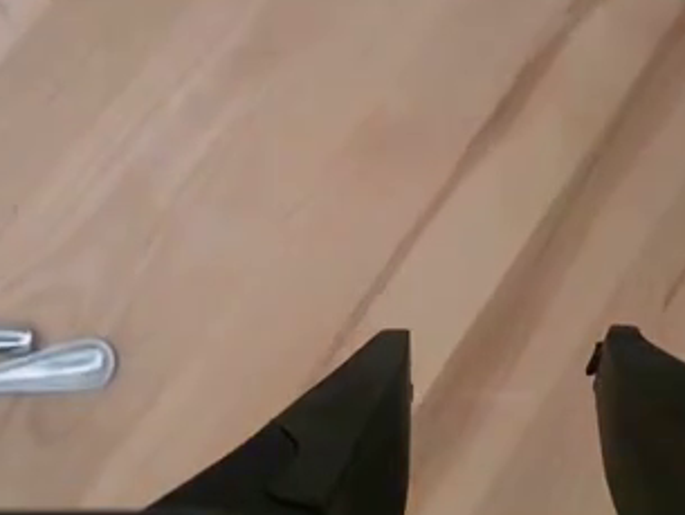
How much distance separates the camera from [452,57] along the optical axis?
337 millimetres

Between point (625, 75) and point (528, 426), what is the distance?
174 mm

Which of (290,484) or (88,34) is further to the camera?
(88,34)

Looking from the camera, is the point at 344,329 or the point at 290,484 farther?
the point at 344,329

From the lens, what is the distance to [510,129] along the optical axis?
13.19 inches

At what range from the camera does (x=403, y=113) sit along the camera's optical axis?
334 mm

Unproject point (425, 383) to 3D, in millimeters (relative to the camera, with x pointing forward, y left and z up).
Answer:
(323, -38, -56)

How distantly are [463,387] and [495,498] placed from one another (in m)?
0.050

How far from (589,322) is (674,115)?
111 mm

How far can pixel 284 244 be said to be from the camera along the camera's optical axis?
327mm

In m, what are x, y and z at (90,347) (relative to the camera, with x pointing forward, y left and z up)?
(0.320, 0.104, -0.037)

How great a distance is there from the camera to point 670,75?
1.113 ft

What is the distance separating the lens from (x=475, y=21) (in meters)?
0.339

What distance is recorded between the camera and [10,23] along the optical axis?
0.333 meters

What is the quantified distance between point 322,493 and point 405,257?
0.877 feet

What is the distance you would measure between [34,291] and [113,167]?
2.41 inches

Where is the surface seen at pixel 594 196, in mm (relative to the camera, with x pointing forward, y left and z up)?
(333, -119, 29)

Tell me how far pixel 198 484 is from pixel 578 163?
0.303m

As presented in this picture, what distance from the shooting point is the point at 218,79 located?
13.13 inches

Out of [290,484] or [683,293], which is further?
[683,293]

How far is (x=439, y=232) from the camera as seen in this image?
32.9 centimetres
